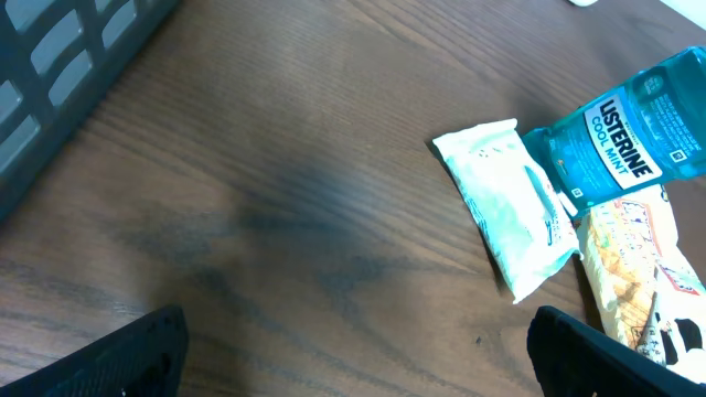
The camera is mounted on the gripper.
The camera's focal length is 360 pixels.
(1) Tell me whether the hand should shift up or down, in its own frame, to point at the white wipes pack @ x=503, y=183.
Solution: down
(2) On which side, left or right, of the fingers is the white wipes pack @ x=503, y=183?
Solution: right
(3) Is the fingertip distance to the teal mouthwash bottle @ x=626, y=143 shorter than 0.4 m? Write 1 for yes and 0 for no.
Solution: 1
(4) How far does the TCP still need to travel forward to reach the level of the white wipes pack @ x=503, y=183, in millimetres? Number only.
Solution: 151
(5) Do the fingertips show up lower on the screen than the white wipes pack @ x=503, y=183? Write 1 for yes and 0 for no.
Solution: 1
